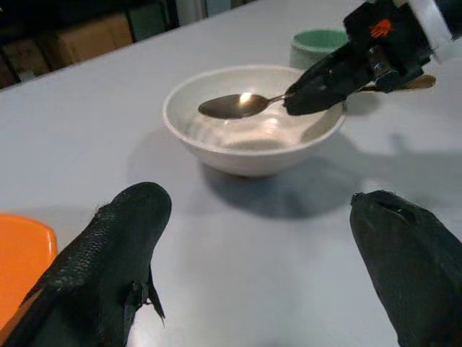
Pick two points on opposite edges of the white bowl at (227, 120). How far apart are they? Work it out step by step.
True span ~ 15.0 cm
Edge pixels: (164, 120), (343, 120)
Span in the image = 343 - 164 = 179 px
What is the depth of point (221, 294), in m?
0.210
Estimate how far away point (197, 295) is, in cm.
21.0
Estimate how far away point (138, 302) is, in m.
0.078
